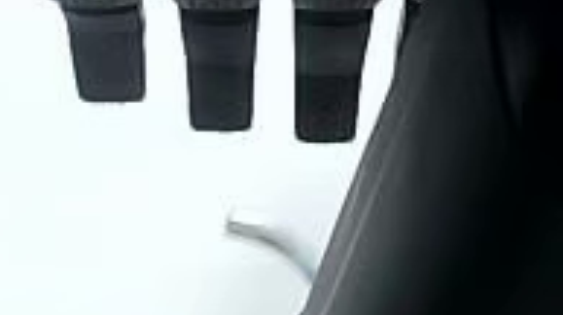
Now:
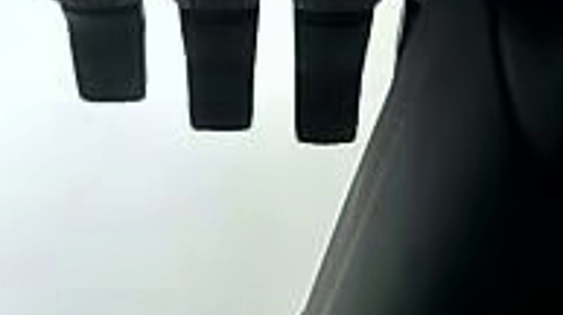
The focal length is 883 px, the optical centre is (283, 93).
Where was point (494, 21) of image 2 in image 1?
on the gripper
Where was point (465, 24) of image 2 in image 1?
on the gripper
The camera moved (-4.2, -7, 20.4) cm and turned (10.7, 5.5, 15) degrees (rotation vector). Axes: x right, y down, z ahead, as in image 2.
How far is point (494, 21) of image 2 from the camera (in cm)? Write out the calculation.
Same point in image 1: it moves with the camera, so can't triangulate
Depth ≈ 6.5 cm
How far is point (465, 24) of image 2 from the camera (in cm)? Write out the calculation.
Same point in image 1: it moves with the camera, so can't triangulate
Depth ≈ 6.7 cm
